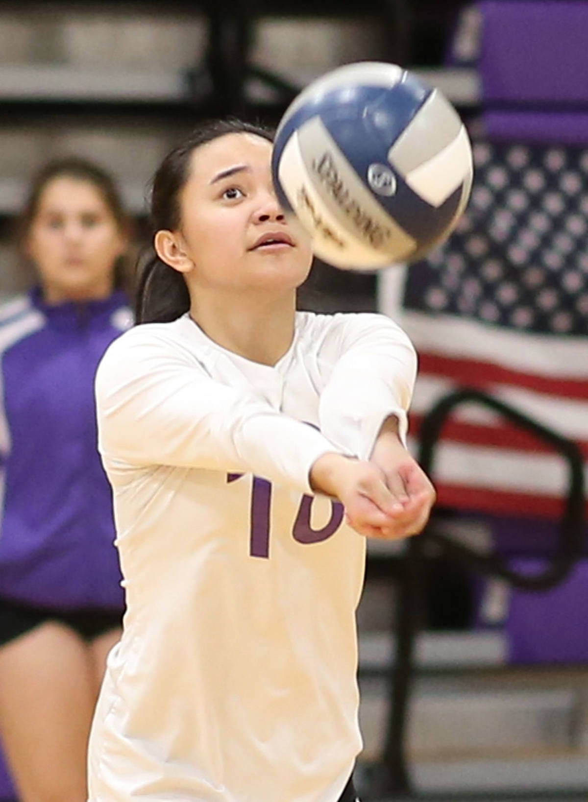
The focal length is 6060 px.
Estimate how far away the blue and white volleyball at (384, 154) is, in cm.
564.1
